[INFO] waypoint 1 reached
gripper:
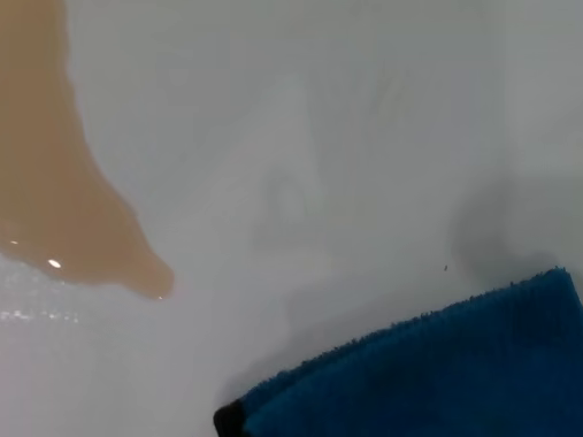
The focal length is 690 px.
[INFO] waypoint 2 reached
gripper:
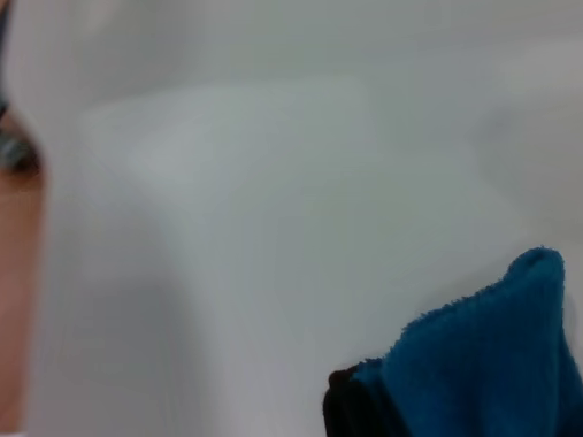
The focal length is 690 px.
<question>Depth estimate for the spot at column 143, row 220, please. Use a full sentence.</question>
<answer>Along the camera's viewing axis, the spot at column 143, row 220 is 10.4 in out.</answer>
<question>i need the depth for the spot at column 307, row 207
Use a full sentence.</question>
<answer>The camera sees the spot at column 307, row 207 at a depth of 9.9 in.</answer>
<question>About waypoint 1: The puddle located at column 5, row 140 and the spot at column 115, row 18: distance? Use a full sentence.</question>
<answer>The actual distance between the puddle located at column 5, row 140 and the spot at column 115, row 18 is close to 2.1 in.</answer>
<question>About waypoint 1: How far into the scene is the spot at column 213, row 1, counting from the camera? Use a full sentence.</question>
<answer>From the look of it, the spot at column 213, row 1 is 8.8 in from the camera.</answer>
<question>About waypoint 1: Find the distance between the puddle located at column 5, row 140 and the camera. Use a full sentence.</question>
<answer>From where the picture was taken, the puddle located at column 5, row 140 is about 9.0 in away.</answer>
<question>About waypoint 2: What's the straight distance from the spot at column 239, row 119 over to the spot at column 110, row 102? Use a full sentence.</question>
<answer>As the crow flies, the spot at column 239, row 119 to the spot at column 110, row 102 is 2.2 in.</answer>
